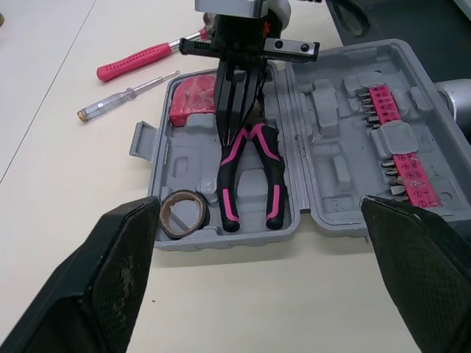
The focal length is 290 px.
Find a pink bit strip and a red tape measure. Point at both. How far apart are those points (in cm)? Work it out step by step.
Pink bit strip: at (402, 158), depth ~ 21.5 cm
Red tape measure: at (193, 107), depth ~ 28.3 cm
Difference across the image ~ 17.6 cm
Depth difference = 28.3 - 21.5 = 6.8 cm
Distance = sqrt(difference across the image**2 + depth difference**2) = sqrt(17.6**2 + 6.8**2) = 18.9 cm
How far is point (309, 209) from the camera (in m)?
0.205
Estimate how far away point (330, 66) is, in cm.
29.7
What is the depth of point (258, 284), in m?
0.204
